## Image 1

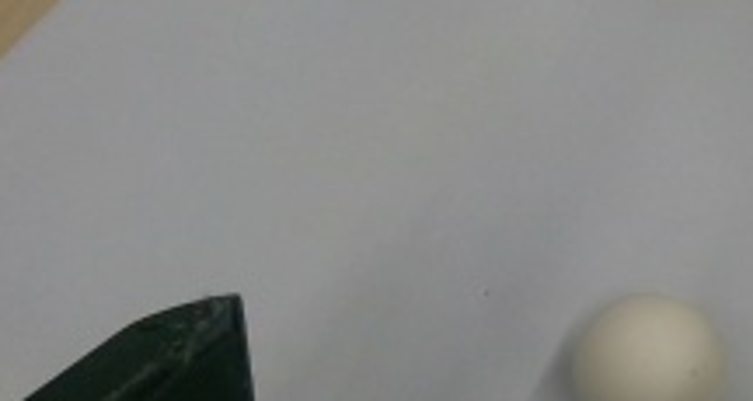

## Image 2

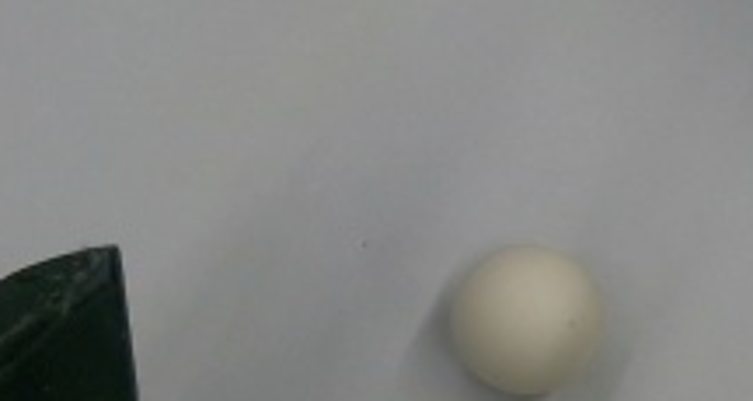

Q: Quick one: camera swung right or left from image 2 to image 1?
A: Left.
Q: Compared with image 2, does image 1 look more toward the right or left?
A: Left.
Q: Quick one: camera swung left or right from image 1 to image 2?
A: Right.
